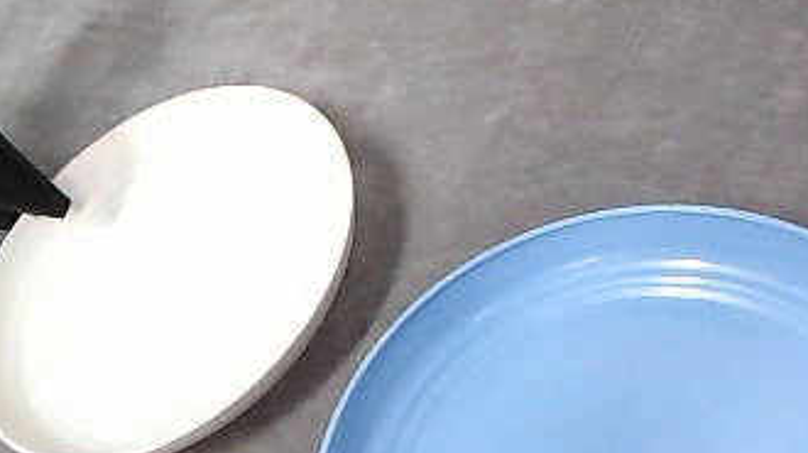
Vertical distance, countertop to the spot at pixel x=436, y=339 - 0.7 inches
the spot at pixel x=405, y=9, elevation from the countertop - 0.0 inches
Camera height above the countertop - 13.1 inches
